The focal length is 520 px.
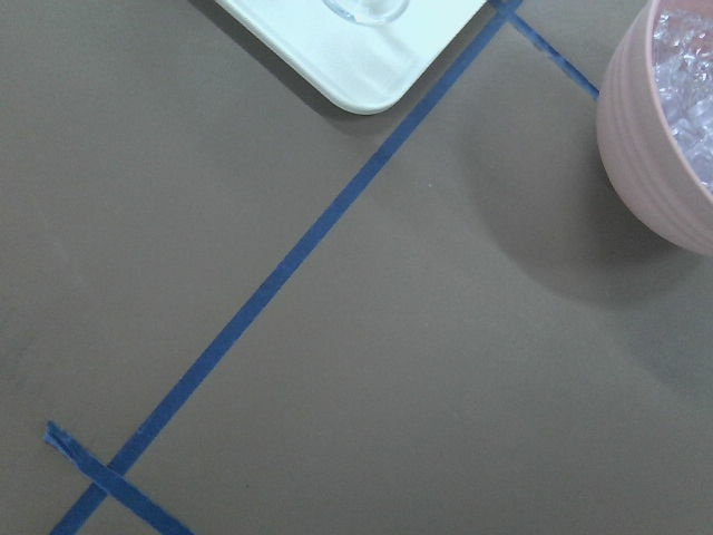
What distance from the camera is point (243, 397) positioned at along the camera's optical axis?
285 millimetres

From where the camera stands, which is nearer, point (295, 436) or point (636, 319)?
point (295, 436)

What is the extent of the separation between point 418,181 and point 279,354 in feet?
0.468

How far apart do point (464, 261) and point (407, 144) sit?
0.086 meters

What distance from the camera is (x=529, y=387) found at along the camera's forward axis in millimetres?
328

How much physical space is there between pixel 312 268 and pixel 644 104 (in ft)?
0.681

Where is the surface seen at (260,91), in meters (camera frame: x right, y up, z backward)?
(-0.061, 0.112, -0.324)

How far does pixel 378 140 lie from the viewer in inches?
13.28

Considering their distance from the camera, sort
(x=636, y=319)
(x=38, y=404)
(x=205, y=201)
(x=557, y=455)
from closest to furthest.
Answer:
(x=38, y=404) → (x=205, y=201) → (x=557, y=455) → (x=636, y=319)

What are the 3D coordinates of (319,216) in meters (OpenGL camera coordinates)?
(-0.023, 0.033, -0.317)

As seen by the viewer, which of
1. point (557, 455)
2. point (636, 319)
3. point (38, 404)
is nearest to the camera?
point (38, 404)

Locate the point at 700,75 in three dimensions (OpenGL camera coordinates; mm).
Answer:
(233, 133, -350)

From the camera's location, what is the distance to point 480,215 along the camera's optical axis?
345 mm

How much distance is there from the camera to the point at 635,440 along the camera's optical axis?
1.113 feet

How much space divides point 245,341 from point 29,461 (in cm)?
11.9

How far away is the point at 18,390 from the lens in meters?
0.259

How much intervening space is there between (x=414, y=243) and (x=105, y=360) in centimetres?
19.0

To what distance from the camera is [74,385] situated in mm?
266

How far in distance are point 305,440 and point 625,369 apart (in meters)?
0.219

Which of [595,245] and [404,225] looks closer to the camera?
[404,225]

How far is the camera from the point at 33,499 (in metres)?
0.252

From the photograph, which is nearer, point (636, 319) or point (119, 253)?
point (119, 253)

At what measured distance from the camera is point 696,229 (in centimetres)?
29.8
